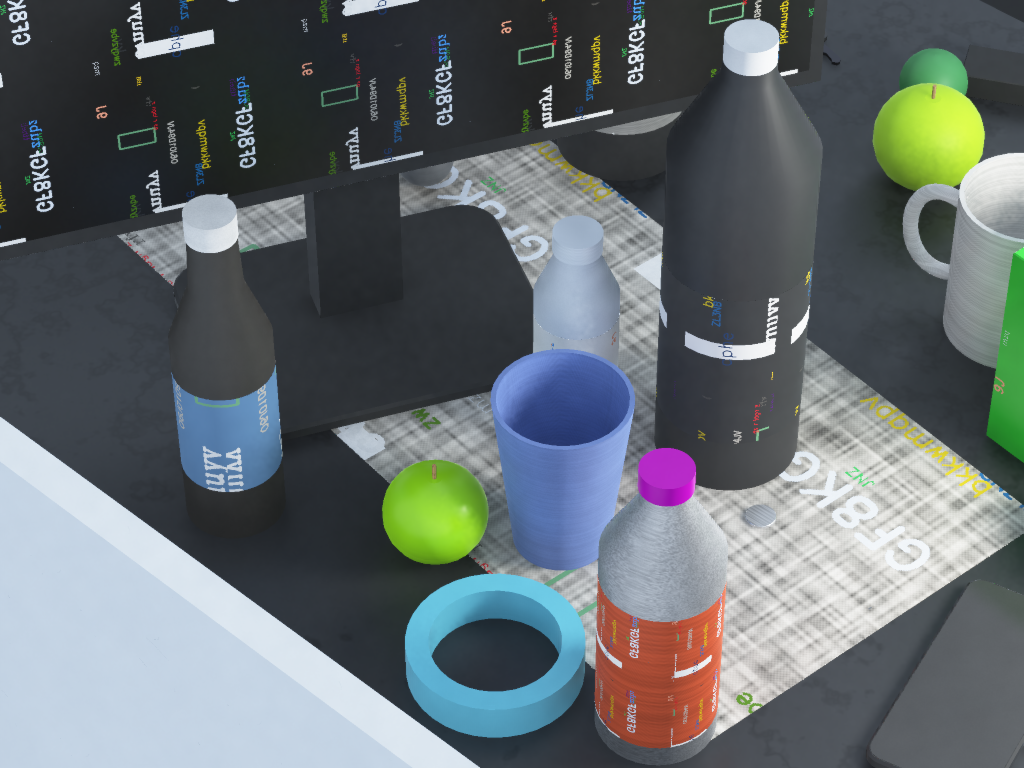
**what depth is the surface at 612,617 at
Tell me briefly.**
It's about 5.4 feet away.

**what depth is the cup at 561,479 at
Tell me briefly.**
It's about 5.8 feet away.

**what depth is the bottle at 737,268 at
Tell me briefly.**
It's about 5.7 feet away.

